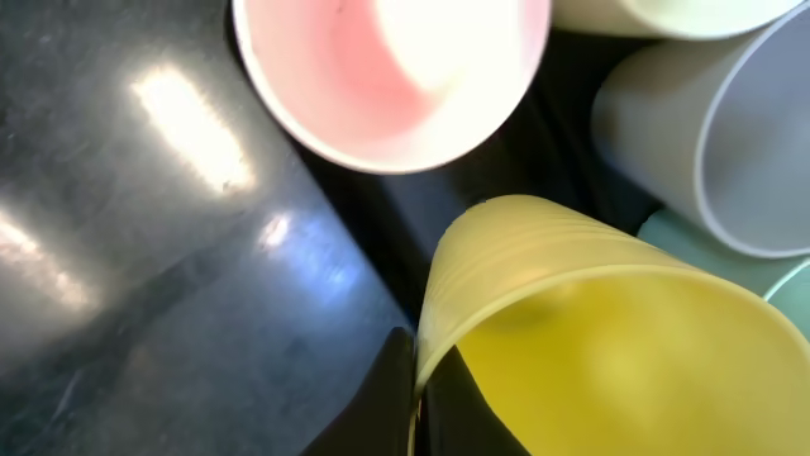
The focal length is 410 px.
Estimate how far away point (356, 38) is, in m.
0.174
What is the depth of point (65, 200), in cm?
18.8
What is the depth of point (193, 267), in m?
0.205
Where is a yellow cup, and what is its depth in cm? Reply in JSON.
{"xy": [634, 359], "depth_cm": 12.2}
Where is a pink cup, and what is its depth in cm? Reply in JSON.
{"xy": [392, 77], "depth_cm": 18.1}
